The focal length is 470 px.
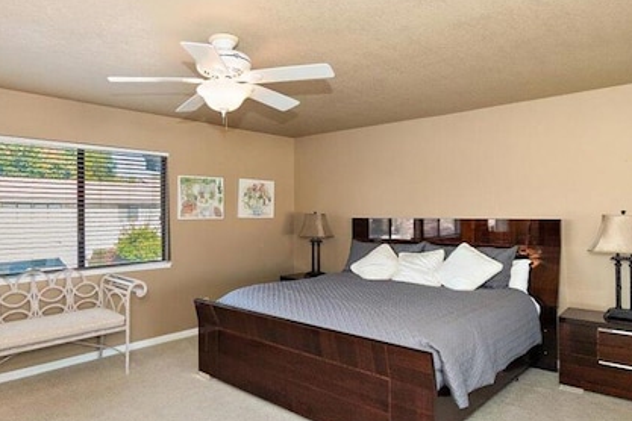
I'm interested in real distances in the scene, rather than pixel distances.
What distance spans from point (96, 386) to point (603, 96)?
4.89 metres

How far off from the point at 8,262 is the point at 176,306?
1.77 m

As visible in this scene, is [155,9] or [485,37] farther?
[485,37]

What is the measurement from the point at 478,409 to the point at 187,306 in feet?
10.2

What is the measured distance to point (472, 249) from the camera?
4.69 meters

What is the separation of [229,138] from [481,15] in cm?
353

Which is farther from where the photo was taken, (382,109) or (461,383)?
(382,109)

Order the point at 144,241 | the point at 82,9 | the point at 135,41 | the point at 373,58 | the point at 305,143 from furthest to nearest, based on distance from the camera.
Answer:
the point at 305,143, the point at 144,241, the point at 373,58, the point at 135,41, the point at 82,9

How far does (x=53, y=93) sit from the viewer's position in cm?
387

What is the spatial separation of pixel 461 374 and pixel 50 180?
3.74 metres

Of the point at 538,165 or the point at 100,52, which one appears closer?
the point at 100,52

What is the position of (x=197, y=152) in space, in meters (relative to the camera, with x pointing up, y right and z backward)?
(0.67, -1.37, -5.25)

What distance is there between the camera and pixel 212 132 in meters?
5.41

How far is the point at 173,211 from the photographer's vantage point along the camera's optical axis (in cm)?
501

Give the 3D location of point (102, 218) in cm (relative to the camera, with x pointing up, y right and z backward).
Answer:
(-8, -215, -450)

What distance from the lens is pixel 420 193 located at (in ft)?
17.6

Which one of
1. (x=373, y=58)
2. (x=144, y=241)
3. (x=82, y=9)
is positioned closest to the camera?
(x=82, y=9)

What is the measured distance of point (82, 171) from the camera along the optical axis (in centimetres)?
432

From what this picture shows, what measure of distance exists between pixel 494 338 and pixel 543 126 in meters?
2.22

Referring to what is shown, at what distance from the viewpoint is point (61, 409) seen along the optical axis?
322 centimetres

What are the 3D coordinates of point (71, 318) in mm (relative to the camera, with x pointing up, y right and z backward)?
(-924, -2085, -3797)

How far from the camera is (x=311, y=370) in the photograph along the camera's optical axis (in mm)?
3177

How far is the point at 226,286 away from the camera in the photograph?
5618 millimetres
